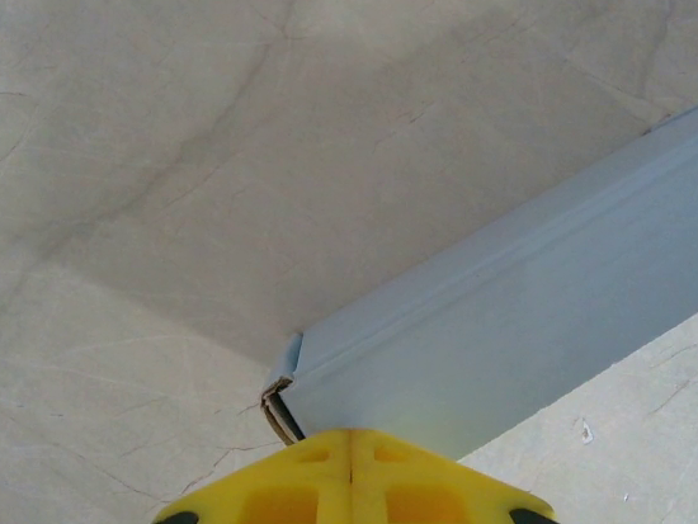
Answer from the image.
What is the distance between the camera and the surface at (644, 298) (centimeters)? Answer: 11.9 cm
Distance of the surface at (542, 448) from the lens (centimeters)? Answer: 22.8 cm
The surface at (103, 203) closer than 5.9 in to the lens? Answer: No
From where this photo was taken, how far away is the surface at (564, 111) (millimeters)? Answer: 241 mm
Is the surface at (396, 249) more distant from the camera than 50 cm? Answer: No
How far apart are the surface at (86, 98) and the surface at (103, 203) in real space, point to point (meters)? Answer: 0.049 m
